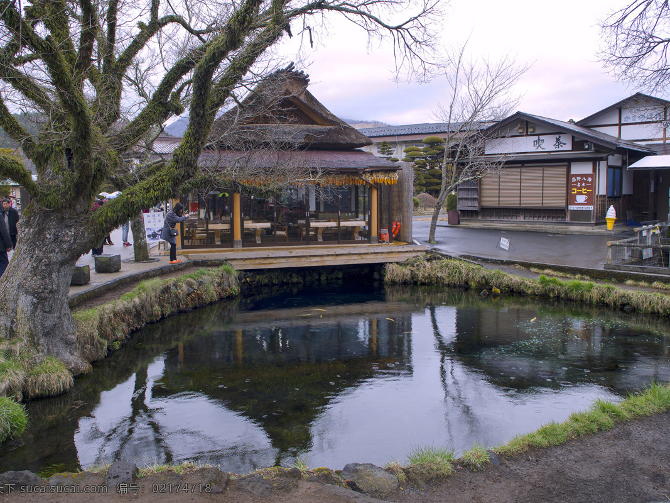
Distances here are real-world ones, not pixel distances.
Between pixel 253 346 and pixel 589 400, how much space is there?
587cm

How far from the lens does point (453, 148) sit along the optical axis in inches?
911

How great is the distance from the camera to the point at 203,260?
1387 cm

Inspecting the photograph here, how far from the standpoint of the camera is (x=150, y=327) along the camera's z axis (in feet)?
35.3

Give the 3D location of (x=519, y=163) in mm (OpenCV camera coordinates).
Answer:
(8300, -3966, 22510)

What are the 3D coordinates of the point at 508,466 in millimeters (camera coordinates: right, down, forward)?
(1582, 1949, 4554)

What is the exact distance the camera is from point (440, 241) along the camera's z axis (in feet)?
61.2

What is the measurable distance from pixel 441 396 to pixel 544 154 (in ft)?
57.6

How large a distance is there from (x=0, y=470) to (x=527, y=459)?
5.23 m

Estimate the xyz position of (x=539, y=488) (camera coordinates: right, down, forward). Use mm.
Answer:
(1688, 1954, 4127)

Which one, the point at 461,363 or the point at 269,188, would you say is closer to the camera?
the point at 461,363

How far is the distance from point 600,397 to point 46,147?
863cm

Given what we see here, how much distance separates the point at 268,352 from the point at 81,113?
5.09m

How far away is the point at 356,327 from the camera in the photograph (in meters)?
11.2

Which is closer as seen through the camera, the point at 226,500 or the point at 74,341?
the point at 226,500

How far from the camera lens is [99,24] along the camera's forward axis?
26.4 feet

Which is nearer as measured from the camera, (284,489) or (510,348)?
(284,489)

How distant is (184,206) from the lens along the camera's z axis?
1542cm

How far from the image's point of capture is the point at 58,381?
23.3ft

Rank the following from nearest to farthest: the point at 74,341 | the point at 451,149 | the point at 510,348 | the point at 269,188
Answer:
the point at 74,341 < the point at 510,348 < the point at 269,188 < the point at 451,149

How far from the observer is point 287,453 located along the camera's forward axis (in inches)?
219

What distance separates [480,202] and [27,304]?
68.6 ft

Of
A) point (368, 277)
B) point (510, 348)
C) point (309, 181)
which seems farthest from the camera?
point (368, 277)
